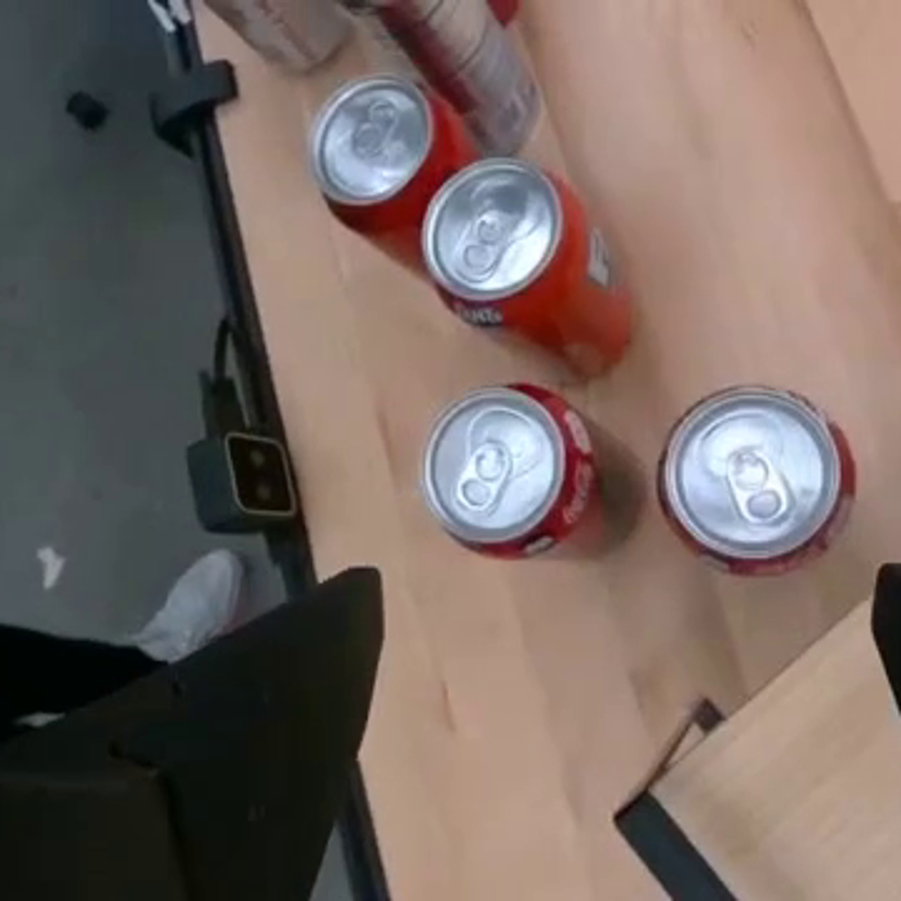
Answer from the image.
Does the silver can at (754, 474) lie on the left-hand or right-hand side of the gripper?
right
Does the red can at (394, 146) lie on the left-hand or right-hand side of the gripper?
left
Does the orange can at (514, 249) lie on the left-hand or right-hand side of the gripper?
left
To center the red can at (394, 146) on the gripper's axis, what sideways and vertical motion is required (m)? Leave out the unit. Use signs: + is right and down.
[-0.076, -0.058]
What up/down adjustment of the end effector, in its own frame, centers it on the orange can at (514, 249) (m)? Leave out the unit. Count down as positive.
-0.023
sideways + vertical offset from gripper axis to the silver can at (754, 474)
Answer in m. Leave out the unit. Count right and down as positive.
[0.050, 0.040]
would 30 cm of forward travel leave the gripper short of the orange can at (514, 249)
no
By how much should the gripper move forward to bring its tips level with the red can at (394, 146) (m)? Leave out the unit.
0.239
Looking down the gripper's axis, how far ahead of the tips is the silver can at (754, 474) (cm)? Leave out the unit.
14.3
